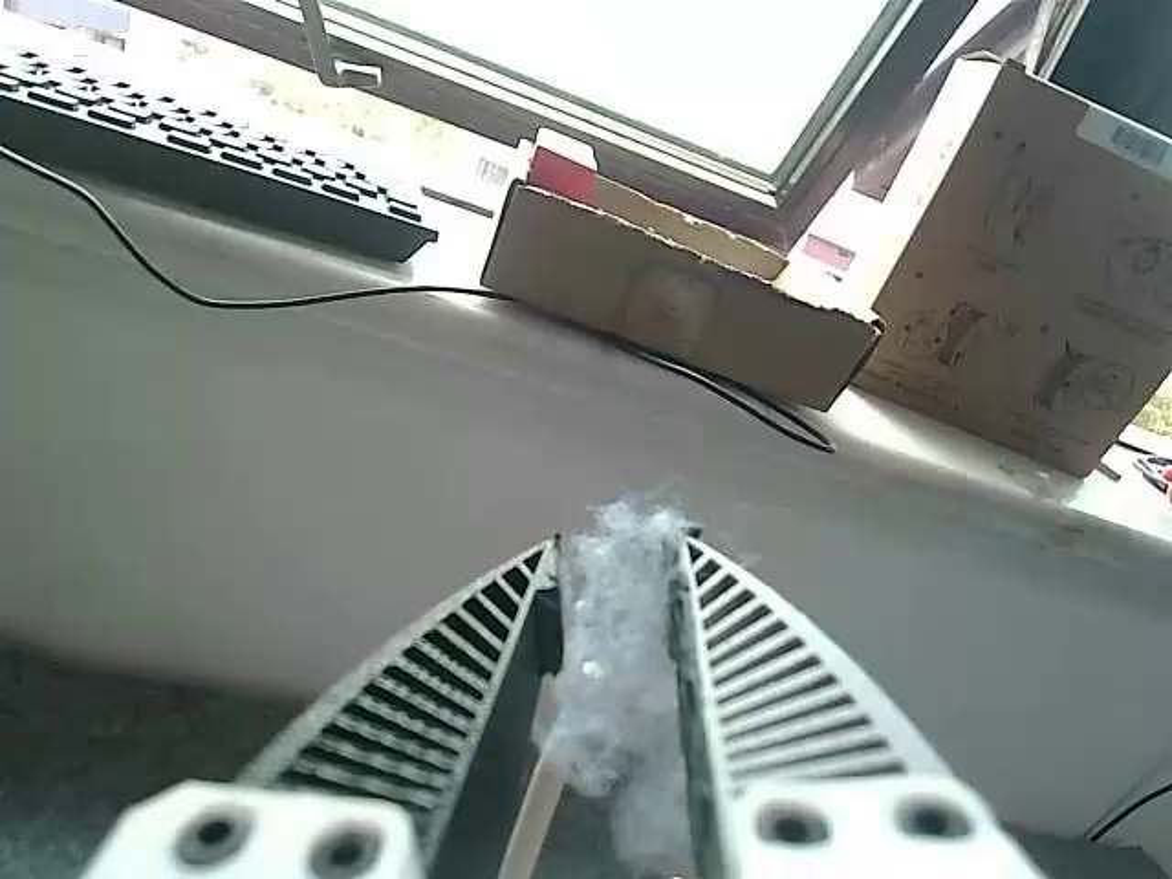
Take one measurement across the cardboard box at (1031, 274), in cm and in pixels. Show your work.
Real size ≈ 18.0 cm
Endpoints: (962, 427), (1107, 111)
Apparent size = sqrt((1107 - 962)^2 + (427 - 111)^2) = 348 px
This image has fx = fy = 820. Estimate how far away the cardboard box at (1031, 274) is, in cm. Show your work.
Depth = focal length * real size / apparent size = 820 * 18.0 / 348 = 42.4 cm
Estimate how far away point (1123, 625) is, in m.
0.532
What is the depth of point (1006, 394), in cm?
48.2
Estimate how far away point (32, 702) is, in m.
0.424
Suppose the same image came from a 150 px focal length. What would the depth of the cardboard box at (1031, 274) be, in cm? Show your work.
Depth = focal length * real size / apparent size = 150 * 18.0 / 348 = 7.8 cm
